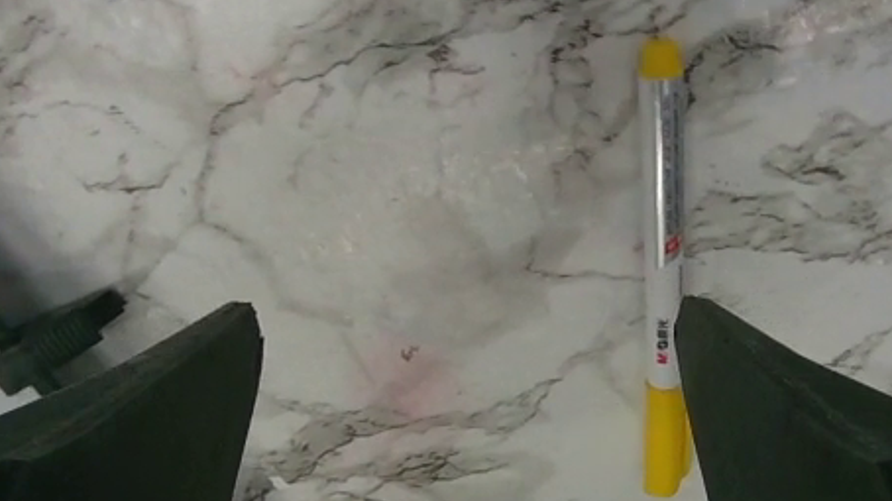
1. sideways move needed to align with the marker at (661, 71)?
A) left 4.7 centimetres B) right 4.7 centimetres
B)
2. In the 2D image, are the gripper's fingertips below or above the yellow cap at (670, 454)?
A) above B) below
A)
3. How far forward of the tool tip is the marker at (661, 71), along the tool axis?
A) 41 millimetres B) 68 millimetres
B)
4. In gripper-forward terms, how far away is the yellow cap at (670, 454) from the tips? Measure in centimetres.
1.5 centimetres
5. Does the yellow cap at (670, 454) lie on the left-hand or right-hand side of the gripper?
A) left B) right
B)
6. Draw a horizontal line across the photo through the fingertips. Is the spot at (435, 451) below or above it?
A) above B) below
B)
